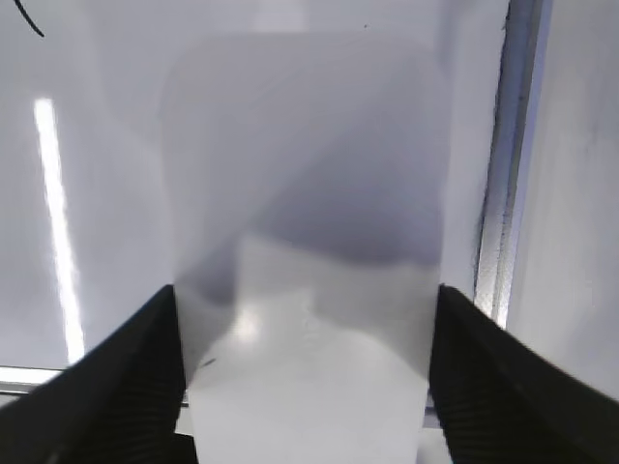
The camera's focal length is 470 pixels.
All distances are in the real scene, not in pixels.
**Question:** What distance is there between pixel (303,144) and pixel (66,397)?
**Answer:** The distance of pixel (303,144) from pixel (66,397) is about 6.3 cm.

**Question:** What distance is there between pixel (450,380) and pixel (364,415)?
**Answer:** The distance of pixel (450,380) from pixel (364,415) is about 3.2 cm.

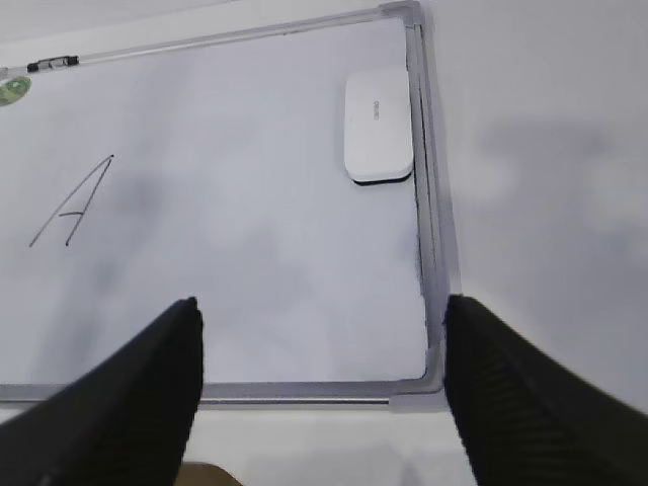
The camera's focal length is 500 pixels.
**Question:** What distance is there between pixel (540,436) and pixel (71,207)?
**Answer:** The distance of pixel (540,436) from pixel (71,207) is about 54.1 cm.

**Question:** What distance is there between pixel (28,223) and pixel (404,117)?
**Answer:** The distance of pixel (28,223) from pixel (404,117) is about 40.1 cm.

